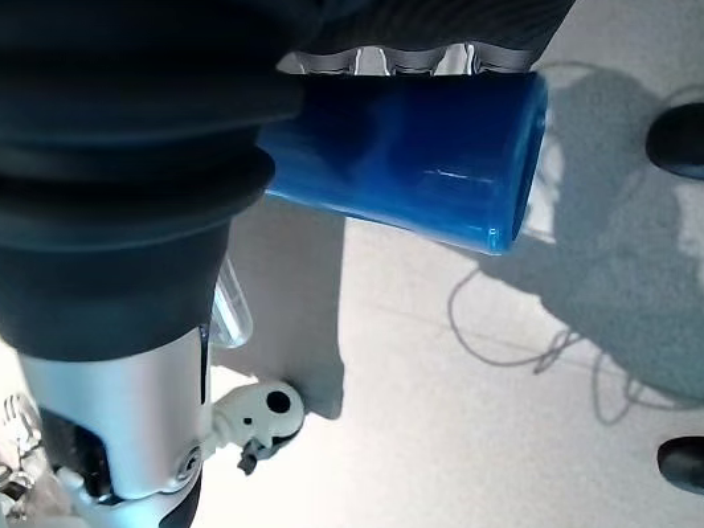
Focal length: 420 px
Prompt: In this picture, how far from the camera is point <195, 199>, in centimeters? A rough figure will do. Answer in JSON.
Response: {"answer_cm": 6}

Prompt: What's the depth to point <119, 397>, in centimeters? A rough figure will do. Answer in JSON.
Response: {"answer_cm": 8}

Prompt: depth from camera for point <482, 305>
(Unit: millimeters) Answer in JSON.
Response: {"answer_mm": 530}

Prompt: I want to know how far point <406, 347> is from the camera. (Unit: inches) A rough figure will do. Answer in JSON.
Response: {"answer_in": 23}

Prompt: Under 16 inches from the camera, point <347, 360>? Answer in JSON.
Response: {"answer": false}

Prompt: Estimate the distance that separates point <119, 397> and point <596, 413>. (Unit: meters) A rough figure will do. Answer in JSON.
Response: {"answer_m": 0.56}

